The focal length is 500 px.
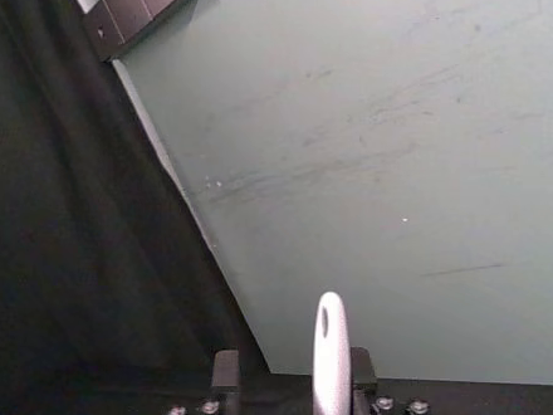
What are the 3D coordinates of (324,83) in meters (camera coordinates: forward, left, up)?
(0.711, -0.069, 0.179)

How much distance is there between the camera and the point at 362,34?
652mm

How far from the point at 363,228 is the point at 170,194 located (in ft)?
1.262

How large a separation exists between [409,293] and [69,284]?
0.599 m

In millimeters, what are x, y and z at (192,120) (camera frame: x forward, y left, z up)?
(887, 152, 159)

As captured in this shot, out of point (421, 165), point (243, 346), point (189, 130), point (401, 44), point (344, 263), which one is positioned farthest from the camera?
point (243, 346)

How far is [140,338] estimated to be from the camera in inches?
37.77

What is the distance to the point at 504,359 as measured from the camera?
73.2cm

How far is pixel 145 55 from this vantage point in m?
0.887

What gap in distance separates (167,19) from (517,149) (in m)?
0.579

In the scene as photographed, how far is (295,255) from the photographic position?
0.879 m

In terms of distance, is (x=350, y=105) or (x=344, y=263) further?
(x=344, y=263)

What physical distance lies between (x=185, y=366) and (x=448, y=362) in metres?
0.498

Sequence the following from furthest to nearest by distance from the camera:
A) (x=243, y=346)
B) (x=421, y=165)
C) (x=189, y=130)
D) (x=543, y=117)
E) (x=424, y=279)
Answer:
1. (x=243, y=346)
2. (x=189, y=130)
3. (x=424, y=279)
4. (x=421, y=165)
5. (x=543, y=117)

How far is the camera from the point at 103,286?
0.930 meters

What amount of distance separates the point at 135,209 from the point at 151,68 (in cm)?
26.7

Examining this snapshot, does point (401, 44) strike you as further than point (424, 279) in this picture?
No

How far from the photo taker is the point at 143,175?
93.5 cm

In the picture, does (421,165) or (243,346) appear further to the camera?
(243,346)

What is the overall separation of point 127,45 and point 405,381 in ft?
2.395

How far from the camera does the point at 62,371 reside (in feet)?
2.880

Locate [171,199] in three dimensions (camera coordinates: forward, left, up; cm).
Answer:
(94.7, 20.2, 1.6)

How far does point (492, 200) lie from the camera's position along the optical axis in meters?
0.649
